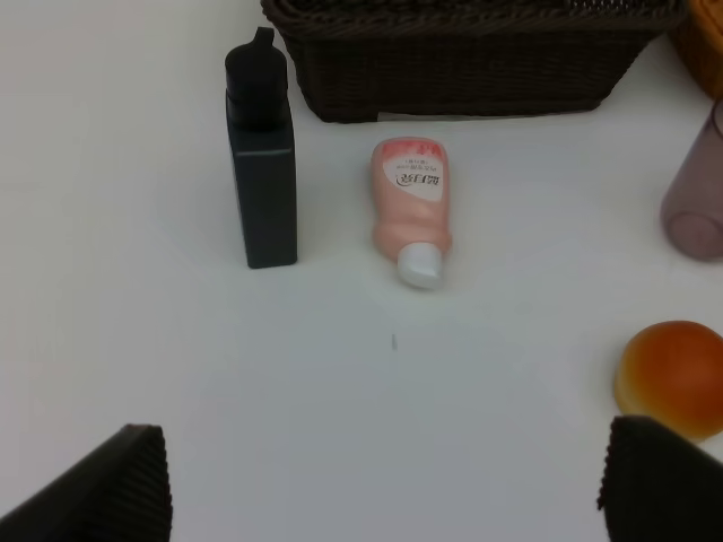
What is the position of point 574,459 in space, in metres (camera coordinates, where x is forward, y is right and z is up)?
(0.387, 0.116, -0.103)

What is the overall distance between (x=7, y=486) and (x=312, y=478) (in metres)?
0.157

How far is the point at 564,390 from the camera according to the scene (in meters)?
0.412

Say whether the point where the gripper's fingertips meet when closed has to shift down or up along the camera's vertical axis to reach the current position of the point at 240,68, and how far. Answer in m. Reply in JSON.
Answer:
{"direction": "up", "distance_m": 0.137}

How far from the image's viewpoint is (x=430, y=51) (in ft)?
1.553

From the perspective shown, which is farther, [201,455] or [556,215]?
[556,215]

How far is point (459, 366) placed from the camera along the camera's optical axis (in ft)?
1.363

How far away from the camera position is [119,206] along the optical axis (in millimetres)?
468

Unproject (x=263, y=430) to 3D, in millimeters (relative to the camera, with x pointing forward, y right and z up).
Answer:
(384, -58, -86)

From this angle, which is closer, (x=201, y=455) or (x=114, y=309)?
(x=201, y=455)

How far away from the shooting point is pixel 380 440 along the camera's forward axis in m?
0.385

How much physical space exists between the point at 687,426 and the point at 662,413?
0.013m

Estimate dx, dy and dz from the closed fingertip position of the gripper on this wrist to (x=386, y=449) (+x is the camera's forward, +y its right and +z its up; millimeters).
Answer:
(258, 7, -67)

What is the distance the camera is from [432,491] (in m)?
0.370

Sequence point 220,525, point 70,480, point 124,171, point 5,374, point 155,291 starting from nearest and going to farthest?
point 70,480 → point 220,525 → point 5,374 → point 155,291 → point 124,171

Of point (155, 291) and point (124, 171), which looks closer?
point (155, 291)

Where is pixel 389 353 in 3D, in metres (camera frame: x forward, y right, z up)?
(0.417, 0.013, -0.047)

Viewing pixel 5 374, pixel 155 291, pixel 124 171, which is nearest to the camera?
pixel 5 374

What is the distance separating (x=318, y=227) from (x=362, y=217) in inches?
1.27

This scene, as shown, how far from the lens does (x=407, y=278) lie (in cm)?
43.3

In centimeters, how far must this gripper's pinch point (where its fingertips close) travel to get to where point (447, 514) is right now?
26.2

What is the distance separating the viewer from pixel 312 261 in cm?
45.4

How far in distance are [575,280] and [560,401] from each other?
0.092 metres

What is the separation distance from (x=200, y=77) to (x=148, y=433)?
1.580ft

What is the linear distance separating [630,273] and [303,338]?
226mm

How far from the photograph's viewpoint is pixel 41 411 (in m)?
0.381

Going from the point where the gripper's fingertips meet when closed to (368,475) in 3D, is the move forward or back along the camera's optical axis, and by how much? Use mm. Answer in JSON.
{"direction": "forward", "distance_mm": 249}
